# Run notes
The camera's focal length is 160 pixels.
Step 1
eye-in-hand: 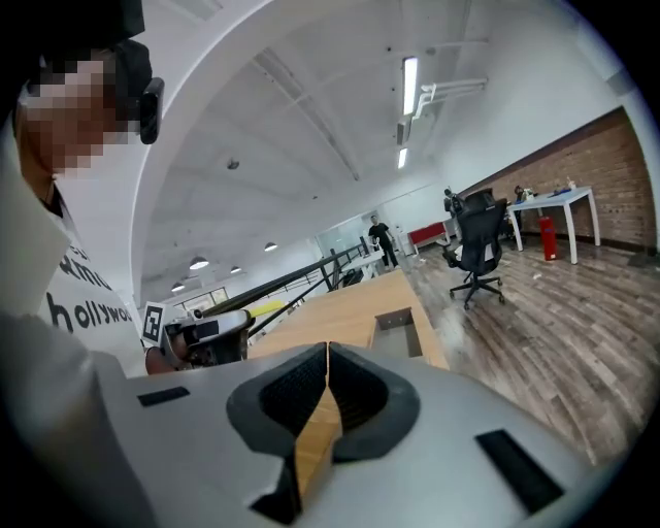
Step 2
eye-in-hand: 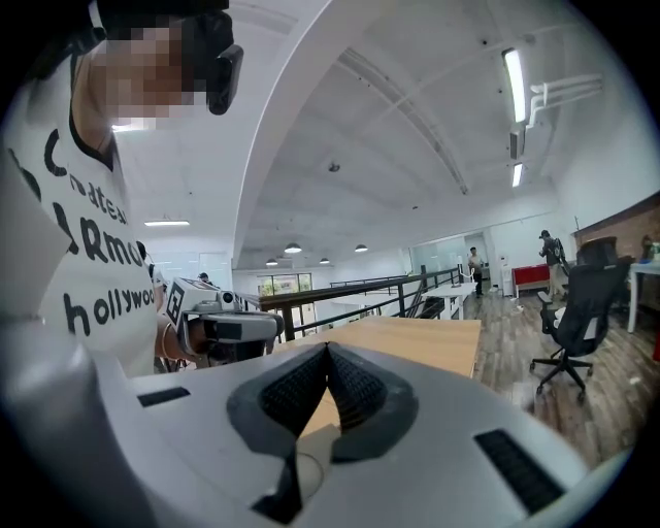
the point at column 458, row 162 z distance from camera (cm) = 261
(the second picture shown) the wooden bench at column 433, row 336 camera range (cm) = 63
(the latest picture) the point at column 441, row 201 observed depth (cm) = 459
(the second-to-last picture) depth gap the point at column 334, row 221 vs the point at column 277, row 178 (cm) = 201
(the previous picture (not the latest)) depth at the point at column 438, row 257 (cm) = 346
